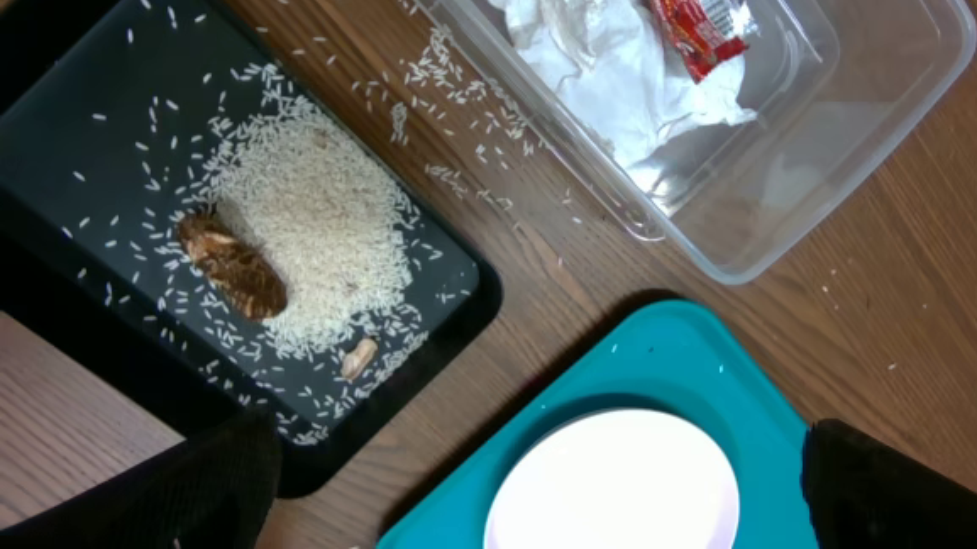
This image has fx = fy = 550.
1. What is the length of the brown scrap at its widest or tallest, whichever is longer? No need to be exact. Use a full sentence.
The true length of the brown scrap, not its pixel size, is 3 in.
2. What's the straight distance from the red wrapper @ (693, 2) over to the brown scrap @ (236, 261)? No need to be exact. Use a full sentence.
The distance of the red wrapper from the brown scrap is about 12 in.
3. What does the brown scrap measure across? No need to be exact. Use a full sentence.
Edge to edge, the brown scrap spans 1 in.
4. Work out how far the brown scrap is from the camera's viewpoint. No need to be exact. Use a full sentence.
The estimated depth of the brown scrap from the camera is 12 in.
